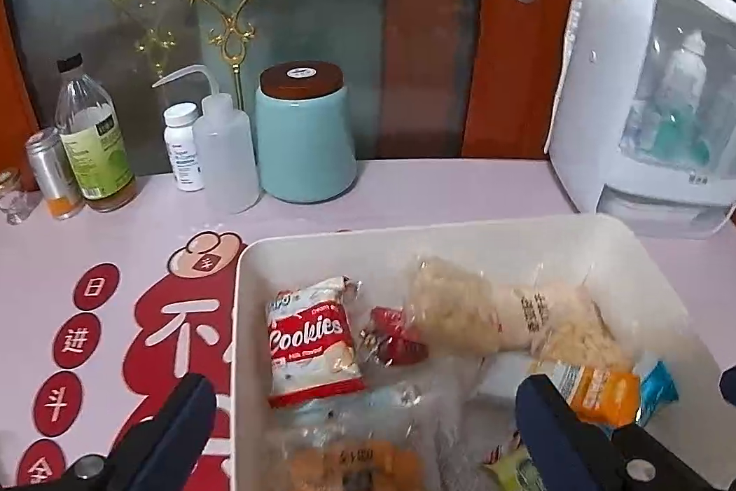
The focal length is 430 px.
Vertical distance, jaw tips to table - 169 millimeters
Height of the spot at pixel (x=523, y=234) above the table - 74 millimeters
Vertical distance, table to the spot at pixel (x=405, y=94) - 69 millimeters
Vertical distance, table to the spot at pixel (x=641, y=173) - 99 millimeters
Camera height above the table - 285 millimeters
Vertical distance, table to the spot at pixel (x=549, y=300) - 17 millimeters
